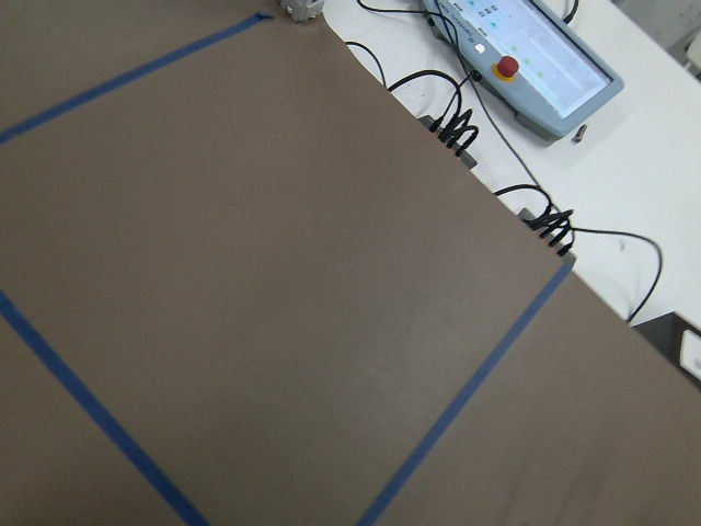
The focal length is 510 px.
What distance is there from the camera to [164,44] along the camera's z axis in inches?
18.61

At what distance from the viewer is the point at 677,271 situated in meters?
0.713

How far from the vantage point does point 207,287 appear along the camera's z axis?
1.289ft

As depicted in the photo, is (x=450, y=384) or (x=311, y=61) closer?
(x=450, y=384)

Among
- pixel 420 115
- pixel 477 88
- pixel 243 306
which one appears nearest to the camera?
pixel 243 306

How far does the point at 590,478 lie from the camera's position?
16.81 inches

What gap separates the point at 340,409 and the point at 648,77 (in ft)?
2.828

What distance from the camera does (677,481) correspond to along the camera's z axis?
17.77 inches

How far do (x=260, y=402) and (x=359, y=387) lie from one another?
0.257 feet

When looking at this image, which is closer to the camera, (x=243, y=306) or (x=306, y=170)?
(x=243, y=306)

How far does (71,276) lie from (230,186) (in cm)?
14.1

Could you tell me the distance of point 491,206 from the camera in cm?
51.6

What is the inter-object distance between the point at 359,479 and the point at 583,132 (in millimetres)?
638

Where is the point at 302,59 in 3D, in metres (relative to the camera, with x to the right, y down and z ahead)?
(-0.050, -0.206, 0.518)

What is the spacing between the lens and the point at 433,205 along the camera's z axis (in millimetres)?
494

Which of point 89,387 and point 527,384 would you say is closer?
point 89,387

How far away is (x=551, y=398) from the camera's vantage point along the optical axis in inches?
17.60

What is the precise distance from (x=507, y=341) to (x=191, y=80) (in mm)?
374

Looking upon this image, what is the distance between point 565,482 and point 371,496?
171 millimetres

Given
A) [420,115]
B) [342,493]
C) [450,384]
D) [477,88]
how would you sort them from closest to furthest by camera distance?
[342,493], [450,384], [420,115], [477,88]

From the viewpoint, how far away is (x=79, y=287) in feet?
1.194

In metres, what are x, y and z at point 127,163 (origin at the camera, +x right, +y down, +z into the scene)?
(-0.183, -0.080, 0.414)

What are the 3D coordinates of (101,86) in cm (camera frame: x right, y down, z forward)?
(-21.5, -15.1, 43.5)
